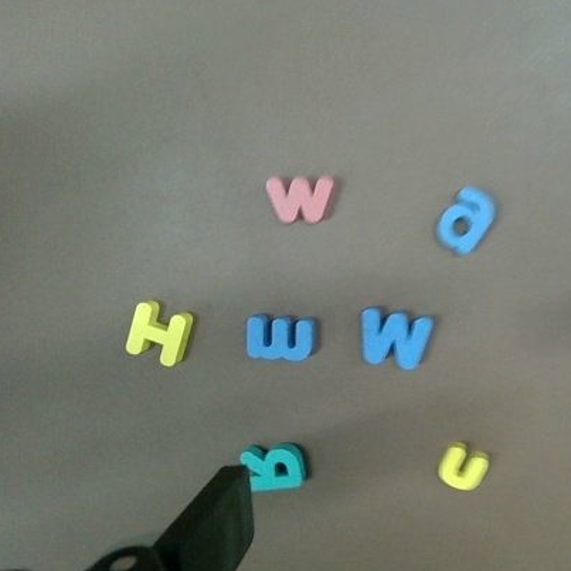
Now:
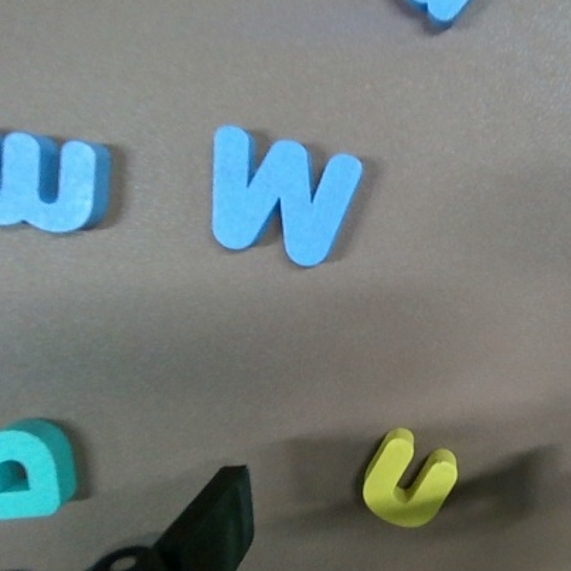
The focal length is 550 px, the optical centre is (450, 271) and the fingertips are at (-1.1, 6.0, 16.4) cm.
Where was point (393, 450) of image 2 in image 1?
[452, 453]
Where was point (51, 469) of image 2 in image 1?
[296, 466]
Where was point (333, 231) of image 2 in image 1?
[420, 352]
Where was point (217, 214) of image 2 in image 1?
[365, 349]
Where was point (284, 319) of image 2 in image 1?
[397, 393]
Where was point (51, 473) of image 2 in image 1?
[297, 468]
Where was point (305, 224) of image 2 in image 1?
[406, 350]
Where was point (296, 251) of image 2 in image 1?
[402, 363]
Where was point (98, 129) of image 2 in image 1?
[310, 312]
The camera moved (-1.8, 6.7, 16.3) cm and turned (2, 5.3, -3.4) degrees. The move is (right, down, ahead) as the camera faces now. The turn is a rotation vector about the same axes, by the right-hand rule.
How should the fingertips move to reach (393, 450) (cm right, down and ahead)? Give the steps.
Same point in image 1: (452, 453)
Lens distortion: small
Corrected for the turn = (452, 453) rotated by (-2, -5.3, 3.4) degrees = (389, 474)
Parallax in y = 474 - 450 = 24 px
Pixels from centre = 474 - 271 = 203 px
Depth = (focal length · move down - pixels from centre · move ahead) / parallax = (550 · 6.7 - 203 · 16.3) / 24 = (3685 - 3308.9) / 24 = 376.1 / 24 = 15.7 cm
Right of the camera = (x - centre x) · depth / focal length = (393 - 450) · 15.7 / 550 = -1.6 cm
Down from the camera = (y - centre y) · depth / focal length = (450 - 271) · 15.7 / 550 = 5.1 cm
From the fingertips = (right, down, depth) - fingertips = (-1.6, 5.1, 15.7) - (-1.1, 6.0, 16.4) = (-0.5, -0.9, -0.7) cm
Between the fingers? maybe
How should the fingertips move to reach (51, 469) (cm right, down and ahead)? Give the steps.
Same point in image 1: (296, 466)
Lens distortion: small
Corrected for the turn = (296, 466) rotated by (-2, -5.3, 3.4) degrees = (224, 483)
Parallax in x = 224 - 51 = 173 px
Pixels from centre = 224 - 450 = -226 px
Depth = (focal length · move right - pixels from centre · move ahead) / parallax = (550 · (-1.8) - (-226) · 16.3) / 173 = (-990 - (-3683.8)) / 173 = 2693.8 / 173 = 15.6 cm
Right of the camera ≈ -11.5 cm
Down from the camera ≈ 5.7 cm
From the fingertips = (right, down, depth) - fingertips = (-11.5, 5.7, 15.6) - (-1.1, 6.0, 16.4) = (-10.4, -0.3, -0.8) cm
Between the fingers? no
